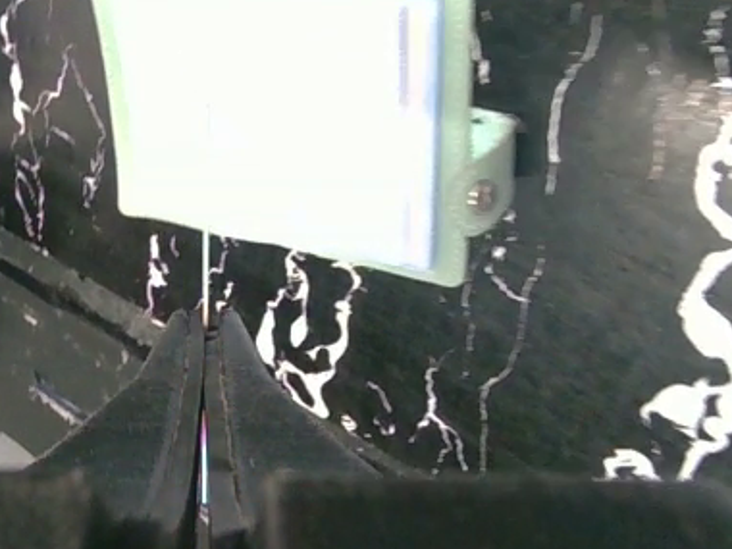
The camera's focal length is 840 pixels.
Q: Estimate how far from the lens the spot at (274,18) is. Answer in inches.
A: It's roughly 11.0 in from the lens.
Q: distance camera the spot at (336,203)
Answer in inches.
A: Around 11.7 in.
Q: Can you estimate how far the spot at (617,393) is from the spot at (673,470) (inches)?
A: About 1.1 in.
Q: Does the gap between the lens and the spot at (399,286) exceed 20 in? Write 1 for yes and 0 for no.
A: 0
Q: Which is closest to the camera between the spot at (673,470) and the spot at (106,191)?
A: Going with the spot at (673,470).
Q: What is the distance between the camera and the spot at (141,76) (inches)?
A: Depth: 12.6 in.
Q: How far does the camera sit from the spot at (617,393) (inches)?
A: The camera is 11.1 in from the spot at (617,393).
